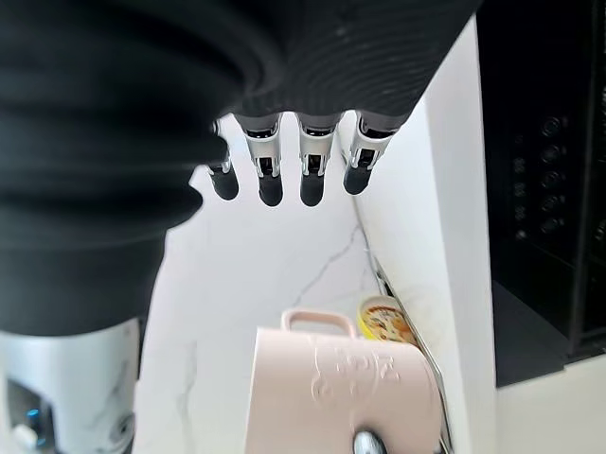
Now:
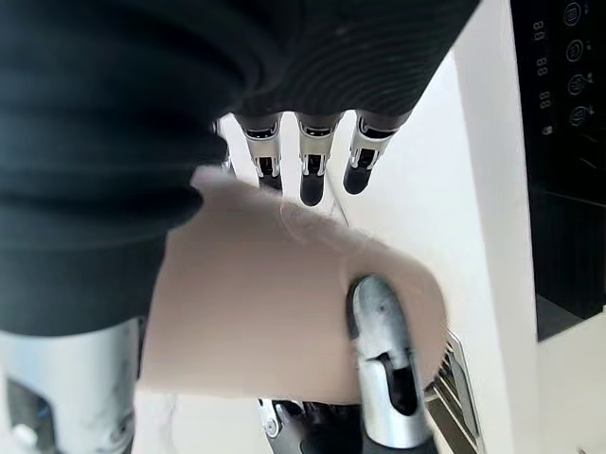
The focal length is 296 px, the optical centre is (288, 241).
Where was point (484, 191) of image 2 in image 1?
[450, 276]
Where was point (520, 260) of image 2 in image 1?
[479, 327]
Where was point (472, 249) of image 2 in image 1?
[442, 312]
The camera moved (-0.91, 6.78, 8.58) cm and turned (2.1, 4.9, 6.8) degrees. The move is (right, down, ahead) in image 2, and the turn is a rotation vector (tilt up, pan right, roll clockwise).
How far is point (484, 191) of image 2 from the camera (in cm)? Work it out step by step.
In image 1: (450, 276)
Lens distortion: small
Corrected for the turn = (450, 276) rotated by (-2.1, -4.9, -6.8) degrees = (423, 268)
Parallax in y = 268 - 191 = 77 px
Pixels from centre = 268 - 241 = 27 px
Depth = (focal length × move down - pixels from centre × move ahead) / parallax = (296 × 6.78 - 27 × 8.58) / 77 = (2006.88 - 231.66) / 77 = 1775.22 / 77 = 23.1 cm
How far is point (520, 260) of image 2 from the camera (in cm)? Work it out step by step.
In image 1: (479, 327)
Lens distortion: small
Corrected for the turn = (479, 327) rotated by (-2.1, -4.9, -6.8) degrees = (455, 313)
Parallax in x = 455 - 520 = -65 px
Pixels from centre = 455 - 288 = 167 px
Depth = (focal length × move right - pixels from centre × move ahead) / parallax = (296 × (-0.91) - 167 × 8.58) / (-65) = (-269.36 - 1432.86) / (-65) = -1702.22 / (-65) = 26.2 cm
